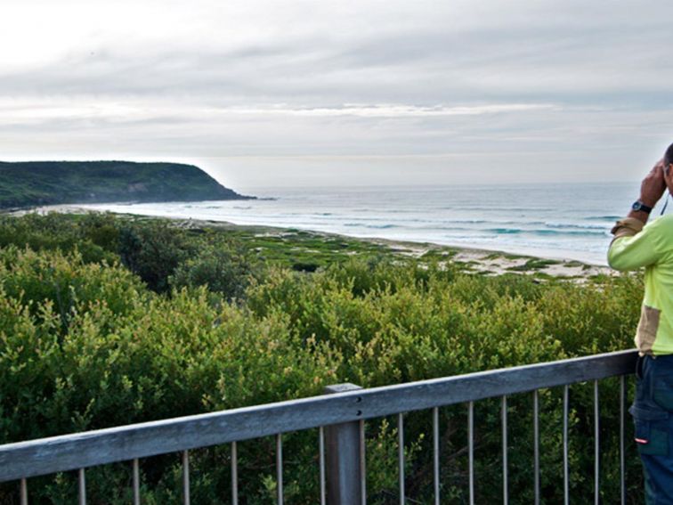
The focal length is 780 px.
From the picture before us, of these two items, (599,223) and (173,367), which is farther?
(599,223)

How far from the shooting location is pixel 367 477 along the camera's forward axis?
3.87 m

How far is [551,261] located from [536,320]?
88.4 feet

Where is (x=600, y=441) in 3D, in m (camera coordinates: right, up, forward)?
(1.72, -1.23, 5.08)

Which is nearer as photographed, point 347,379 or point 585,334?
point 347,379

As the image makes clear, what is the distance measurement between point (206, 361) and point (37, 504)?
1.08m

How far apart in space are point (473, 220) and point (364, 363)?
71658 millimetres

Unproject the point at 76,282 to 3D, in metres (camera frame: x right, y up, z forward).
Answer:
(-2.37, -0.28, 7.11)

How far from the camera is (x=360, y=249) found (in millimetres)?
34438

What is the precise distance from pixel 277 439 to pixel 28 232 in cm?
1540

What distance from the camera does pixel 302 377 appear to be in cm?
425

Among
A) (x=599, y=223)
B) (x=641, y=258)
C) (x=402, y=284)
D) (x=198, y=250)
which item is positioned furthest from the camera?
(x=599, y=223)

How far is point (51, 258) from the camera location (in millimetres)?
8461

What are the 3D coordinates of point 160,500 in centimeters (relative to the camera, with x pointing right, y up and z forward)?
(-84, -119, 372)

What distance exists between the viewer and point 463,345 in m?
5.16

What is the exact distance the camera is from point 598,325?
5938 mm

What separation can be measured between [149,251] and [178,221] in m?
33.4

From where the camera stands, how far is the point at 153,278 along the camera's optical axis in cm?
1816

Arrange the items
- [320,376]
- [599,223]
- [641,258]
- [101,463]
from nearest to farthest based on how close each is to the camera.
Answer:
[101,463] → [641,258] → [320,376] → [599,223]

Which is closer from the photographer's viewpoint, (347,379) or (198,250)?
(347,379)

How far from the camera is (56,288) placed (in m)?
6.71

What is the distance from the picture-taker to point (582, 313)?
239 inches

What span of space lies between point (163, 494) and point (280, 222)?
2968 inches
